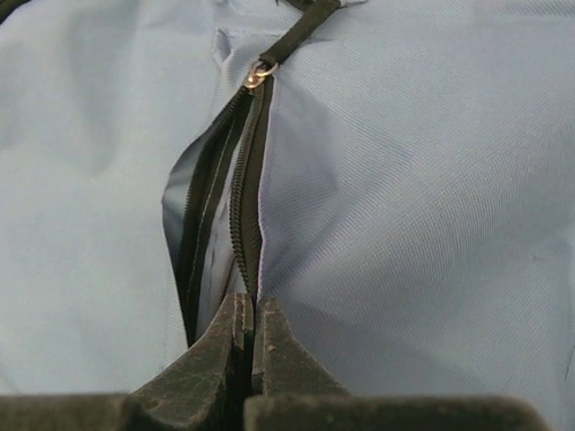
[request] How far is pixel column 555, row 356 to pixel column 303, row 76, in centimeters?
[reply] Approx. 17.8 cm
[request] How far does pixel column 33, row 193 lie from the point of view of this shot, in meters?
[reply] Approx. 0.292 m
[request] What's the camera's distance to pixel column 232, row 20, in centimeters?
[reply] Approx. 28.1 cm
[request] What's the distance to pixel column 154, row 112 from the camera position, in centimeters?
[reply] Approx. 28.2 cm
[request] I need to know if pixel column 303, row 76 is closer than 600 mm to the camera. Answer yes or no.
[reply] Yes
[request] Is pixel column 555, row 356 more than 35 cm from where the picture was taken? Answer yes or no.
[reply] No
